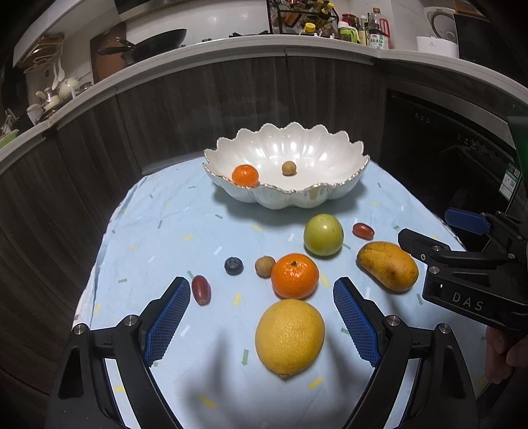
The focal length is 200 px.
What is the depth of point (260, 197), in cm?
25.4
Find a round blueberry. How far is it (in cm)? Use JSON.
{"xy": [233, 265], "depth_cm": 22.3}
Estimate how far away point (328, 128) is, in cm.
68.9
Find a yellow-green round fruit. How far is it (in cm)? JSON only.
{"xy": [323, 230], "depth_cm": 21.4}
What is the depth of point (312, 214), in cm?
29.3
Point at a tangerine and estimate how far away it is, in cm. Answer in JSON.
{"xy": [294, 274], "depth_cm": 18.1}
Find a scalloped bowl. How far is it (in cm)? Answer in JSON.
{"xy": [330, 164], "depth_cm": 37.9}
